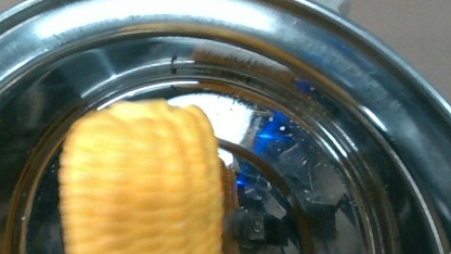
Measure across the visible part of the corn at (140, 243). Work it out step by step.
Actual size: about 4.4 cm
Endpoints: (65, 243), (220, 243)
Apparent size = 220 - 65 = 155 px
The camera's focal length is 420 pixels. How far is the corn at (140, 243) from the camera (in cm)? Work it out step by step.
Distance = focal length * actual size / apparent size = 420 * 4.4 / 155 = 11.9 cm
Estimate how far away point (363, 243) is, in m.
0.188
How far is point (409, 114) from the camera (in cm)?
13.0
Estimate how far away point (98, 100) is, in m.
0.195
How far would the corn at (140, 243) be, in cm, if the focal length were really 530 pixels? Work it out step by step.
Distance = focal length * actual size / apparent size = 530 * 4.4 / 155 = 15.0 cm
